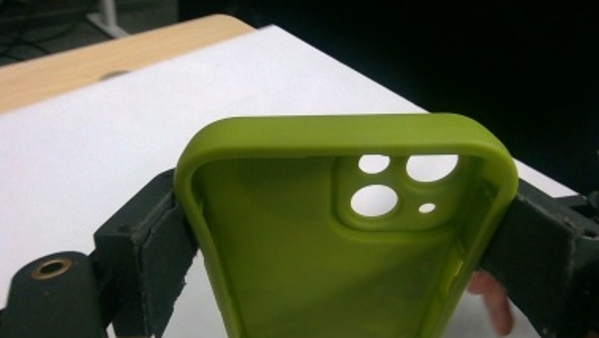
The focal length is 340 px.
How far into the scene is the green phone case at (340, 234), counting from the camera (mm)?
about 92 millimeters
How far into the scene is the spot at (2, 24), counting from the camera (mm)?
about 1475 millimeters
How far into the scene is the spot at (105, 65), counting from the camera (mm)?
about 396 millimeters
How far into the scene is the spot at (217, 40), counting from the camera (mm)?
about 498 millimeters
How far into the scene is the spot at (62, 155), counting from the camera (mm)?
about 271 millimeters
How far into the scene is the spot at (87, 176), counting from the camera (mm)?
about 263 millimeters
